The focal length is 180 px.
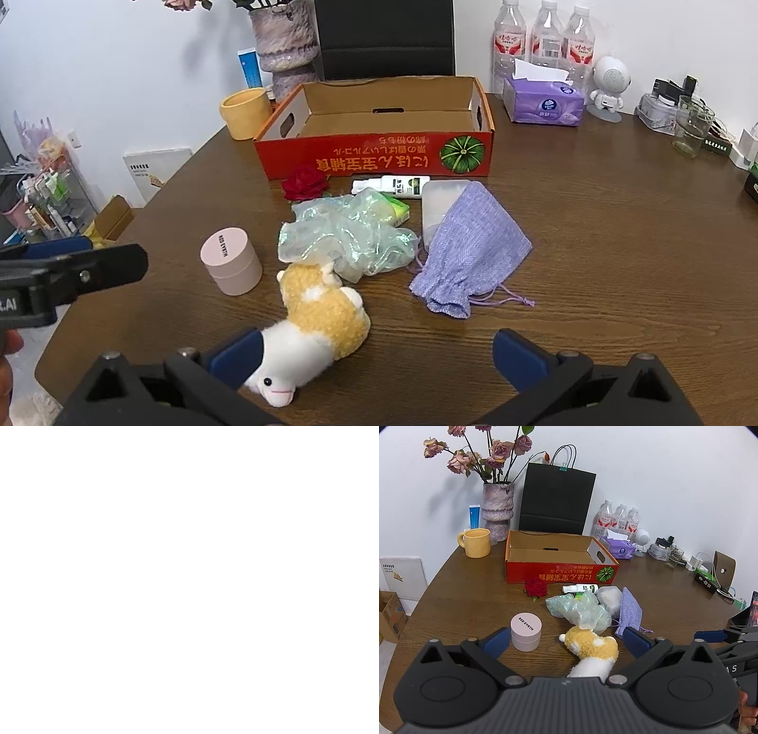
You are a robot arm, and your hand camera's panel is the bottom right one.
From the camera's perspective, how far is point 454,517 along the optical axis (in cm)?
66.5

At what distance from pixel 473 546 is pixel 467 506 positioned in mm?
300

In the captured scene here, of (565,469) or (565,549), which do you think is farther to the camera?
(565,549)

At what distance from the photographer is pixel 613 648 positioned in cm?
28.3

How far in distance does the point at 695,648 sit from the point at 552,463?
76.2 centimetres

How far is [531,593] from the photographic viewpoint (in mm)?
428

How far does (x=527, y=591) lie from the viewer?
0.45 metres

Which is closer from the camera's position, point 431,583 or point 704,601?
point 431,583

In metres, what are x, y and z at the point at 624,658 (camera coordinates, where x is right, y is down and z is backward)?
(0.121, 0.153, -0.333)

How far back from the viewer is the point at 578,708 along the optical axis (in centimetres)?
4.6

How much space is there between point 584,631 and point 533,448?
702 mm

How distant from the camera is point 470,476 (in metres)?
0.57

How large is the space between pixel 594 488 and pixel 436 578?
706mm

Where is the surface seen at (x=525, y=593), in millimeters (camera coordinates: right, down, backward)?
(-106, 20, -448)

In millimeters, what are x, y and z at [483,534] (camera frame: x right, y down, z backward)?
(-304, -184, -571)

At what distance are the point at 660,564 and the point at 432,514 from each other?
1174 mm

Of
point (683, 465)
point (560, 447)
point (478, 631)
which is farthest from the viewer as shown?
point (683, 465)

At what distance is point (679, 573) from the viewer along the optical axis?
30.77 inches

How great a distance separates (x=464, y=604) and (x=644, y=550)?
900 mm

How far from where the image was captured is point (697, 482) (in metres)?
0.68

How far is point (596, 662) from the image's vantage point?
26.1 centimetres

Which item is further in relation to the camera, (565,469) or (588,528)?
(588,528)

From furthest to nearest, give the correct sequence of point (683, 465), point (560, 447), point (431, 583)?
point (683, 465) → point (560, 447) → point (431, 583)
